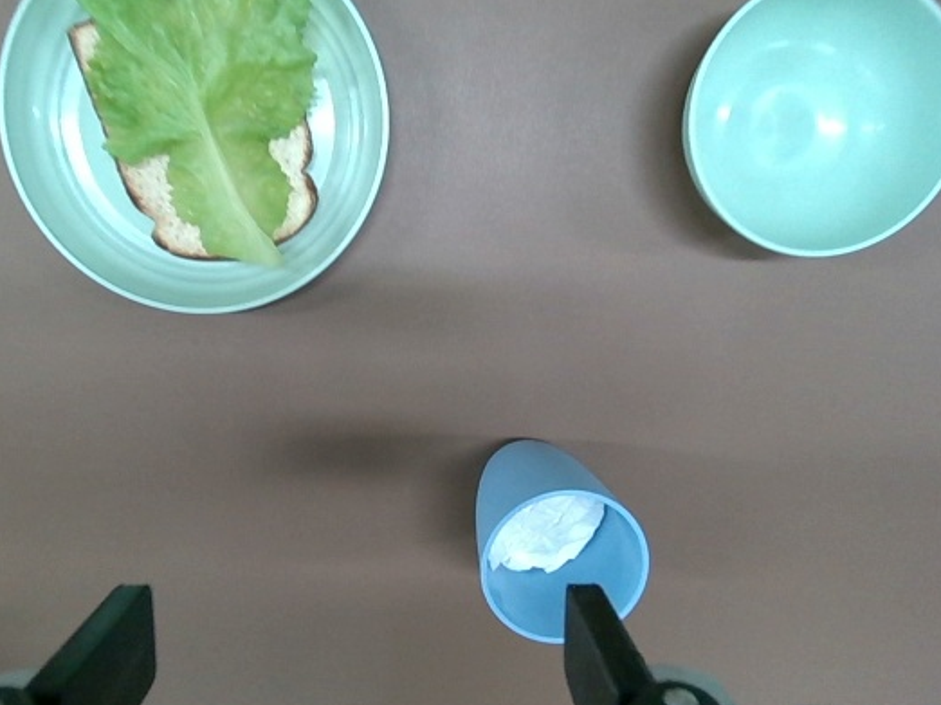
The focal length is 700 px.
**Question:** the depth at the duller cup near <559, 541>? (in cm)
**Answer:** The camera is 37.8 centimetres from the duller cup near <559, 541>.

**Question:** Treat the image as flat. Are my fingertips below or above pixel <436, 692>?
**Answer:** In the image, the fingertips are above pixel <436, 692>.

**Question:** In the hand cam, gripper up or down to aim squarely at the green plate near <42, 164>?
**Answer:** Up in the wrist-cam view.

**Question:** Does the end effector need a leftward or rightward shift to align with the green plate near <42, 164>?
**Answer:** That's left.

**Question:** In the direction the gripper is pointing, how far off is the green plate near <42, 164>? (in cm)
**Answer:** Close to 21.5 centimetres.

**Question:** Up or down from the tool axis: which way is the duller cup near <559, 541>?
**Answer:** For pointing at the duller cup near <559, 541>, the required vertical shift in gripper coordinates is down.

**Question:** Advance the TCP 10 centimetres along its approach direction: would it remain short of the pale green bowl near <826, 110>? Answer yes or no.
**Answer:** Yes

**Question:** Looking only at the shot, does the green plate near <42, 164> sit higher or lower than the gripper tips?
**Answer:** In the shot, the green plate near <42, 164> appears higher than the gripper tips.

